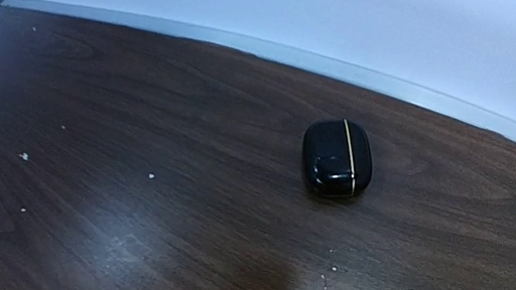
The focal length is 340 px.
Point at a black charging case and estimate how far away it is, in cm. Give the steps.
Location: (337, 157)
Opposite edges: (303, 158), (371, 158)
Size in pixels = 371 - 303 = 68 px
True size ≈ 4.4 cm
Depth = focal length * true size / size in pixels = 340 * 4.4 / 68 = 22.0 cm
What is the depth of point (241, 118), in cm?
26.4
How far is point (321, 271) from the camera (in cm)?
19.6
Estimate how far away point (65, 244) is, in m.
0.225
